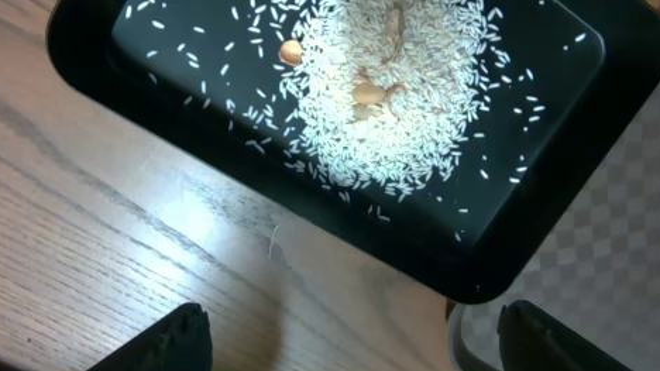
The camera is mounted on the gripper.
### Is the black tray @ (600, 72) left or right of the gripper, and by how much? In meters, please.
Right: 0.151m.

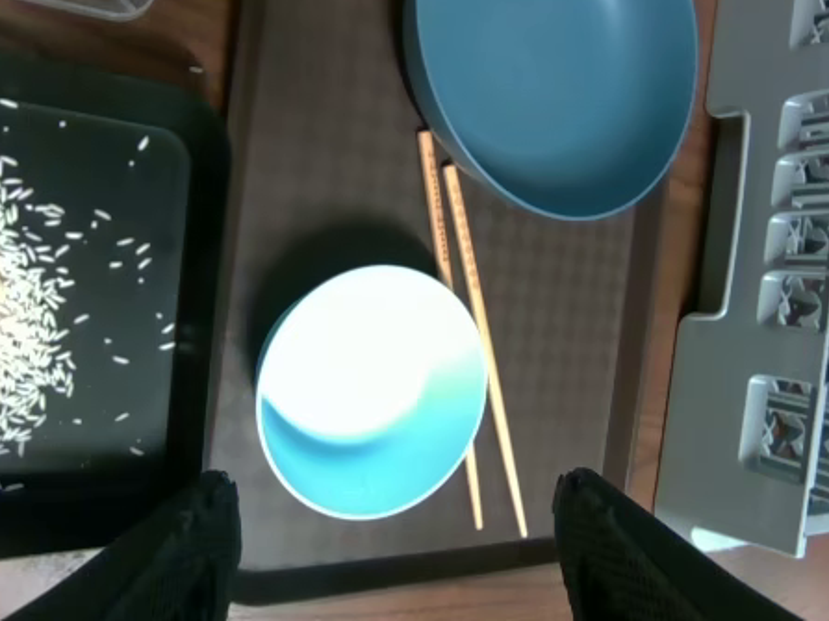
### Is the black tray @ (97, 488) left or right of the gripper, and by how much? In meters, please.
Left: 0.133m.

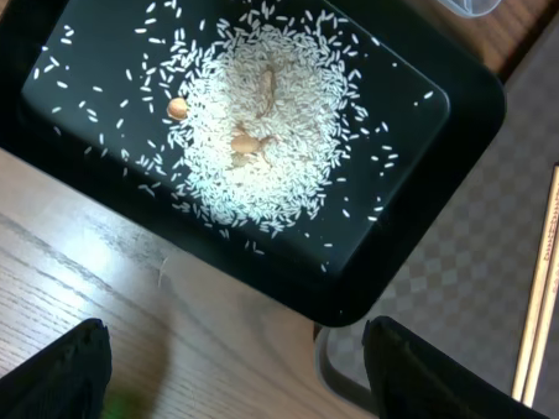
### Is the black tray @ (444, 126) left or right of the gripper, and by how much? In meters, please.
Right: 0.148m.

